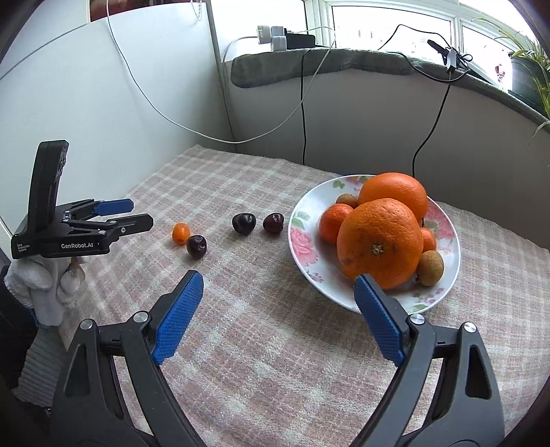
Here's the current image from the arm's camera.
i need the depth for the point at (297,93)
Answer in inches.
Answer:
15.0 in
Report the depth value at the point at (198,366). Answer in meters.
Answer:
0.135 m
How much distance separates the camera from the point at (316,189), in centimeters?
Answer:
23.7 cm
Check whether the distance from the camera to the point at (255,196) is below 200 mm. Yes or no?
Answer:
no
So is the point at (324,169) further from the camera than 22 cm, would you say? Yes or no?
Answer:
yes
